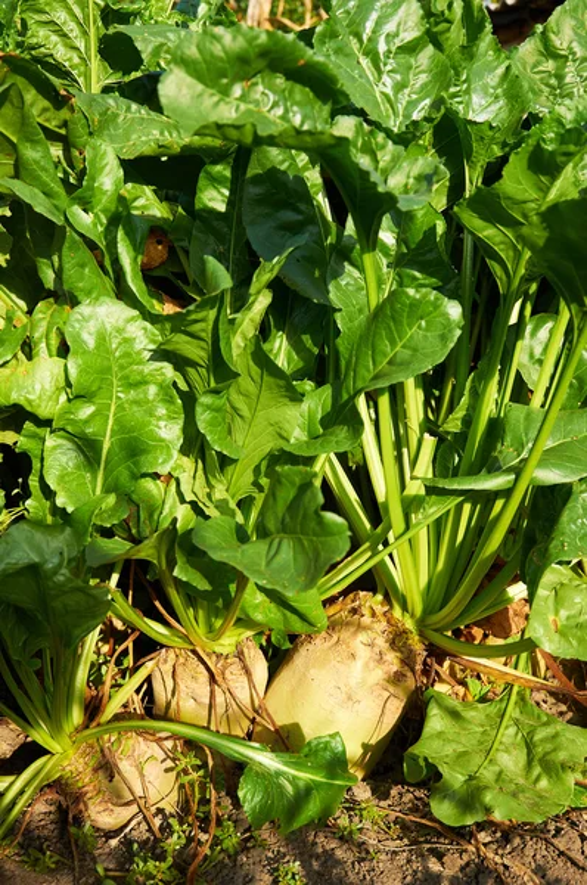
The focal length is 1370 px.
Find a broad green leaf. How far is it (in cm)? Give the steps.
Pixel: (112, 407)
Edges: (103, 519), (121, 304)
Size in pixels = √((121 - 103)² + (519 - 304)²) = 216 px
True size ≈ 17.8 cm
Distance = focal length · true size / size in pixels = 1370 · 17.8 / 216 = 112.9 cm
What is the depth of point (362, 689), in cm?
119.2
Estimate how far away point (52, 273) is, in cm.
119.1
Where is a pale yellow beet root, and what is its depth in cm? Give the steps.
Pixel: (345, 683)
Edges: (282, 748), (400, 621)
Size in pixels = √((400 - 282)² + (748 - 621)²) = 173 px
True size ≈ 15.2 cm
Distance = focal length · true size / size in pixels = 1370 · 15.2 / 173 = 120.4 cm
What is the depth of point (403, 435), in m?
1.23
